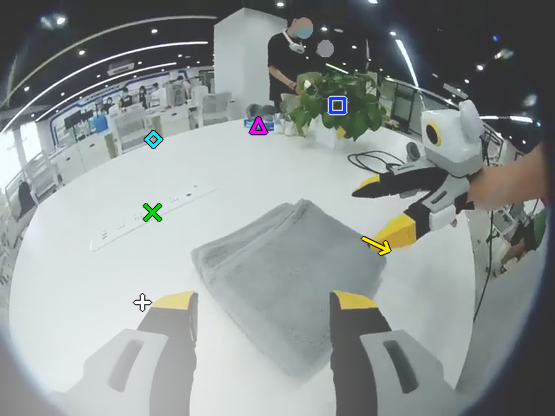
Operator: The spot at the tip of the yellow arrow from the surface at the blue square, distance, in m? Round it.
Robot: ~0.47 m
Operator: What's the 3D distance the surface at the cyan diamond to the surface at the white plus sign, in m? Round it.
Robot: ~2.51 m
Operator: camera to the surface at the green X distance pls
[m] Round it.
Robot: ~0.31 m
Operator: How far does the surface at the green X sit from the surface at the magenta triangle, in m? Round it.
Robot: ~0.63 m
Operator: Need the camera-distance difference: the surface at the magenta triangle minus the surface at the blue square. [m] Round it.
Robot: ~0.28 m
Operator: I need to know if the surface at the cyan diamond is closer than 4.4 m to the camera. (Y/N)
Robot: Y
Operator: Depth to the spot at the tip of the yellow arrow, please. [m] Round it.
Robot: ~0.25 m
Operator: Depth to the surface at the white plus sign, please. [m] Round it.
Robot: ~0.17 m
